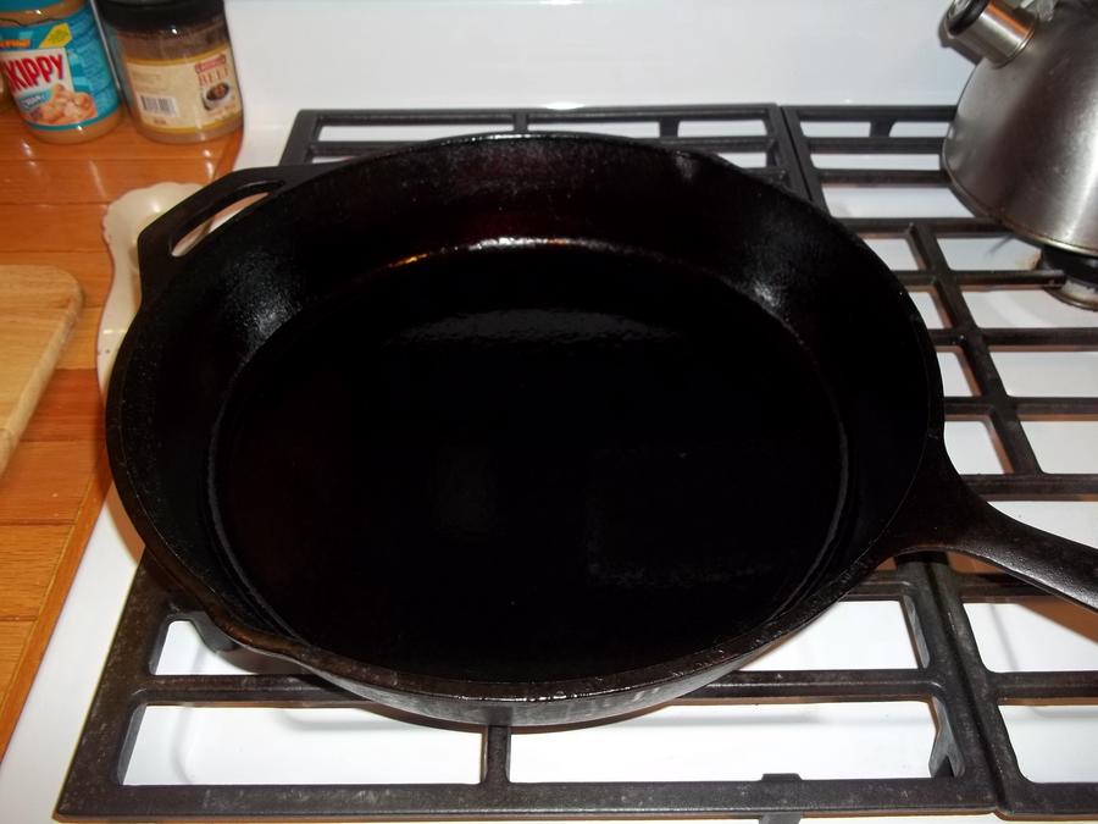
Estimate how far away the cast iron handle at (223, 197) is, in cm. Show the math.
Edge pixels: (141, 301), (336, 163)
Actual span ~ 13.3 cm
Span in pixels = sqrt((336 - 141)**2 + (301 - 163)**2) = 239 px
Focal length ~ 1020 px
Distance = focal length * actual span / span in pixels = 1020 * 13.3 / 239 = 56.8 cm
